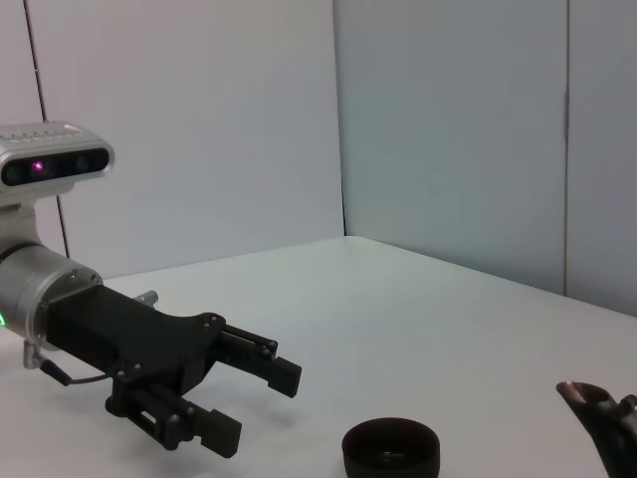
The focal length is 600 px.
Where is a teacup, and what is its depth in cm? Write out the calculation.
Location: (389, 454)
Edges: (341, 447), (439, 447)
Span in pixels = 439 - 341 = 98 px
Actual span ≈ 5.4 cm
Depth = focal length × actual span / span in pixels = 600 × 5.4 / 98 = 33.1 cm
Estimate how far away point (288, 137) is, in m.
0.893
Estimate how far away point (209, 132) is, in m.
0.833
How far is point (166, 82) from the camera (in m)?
0.791
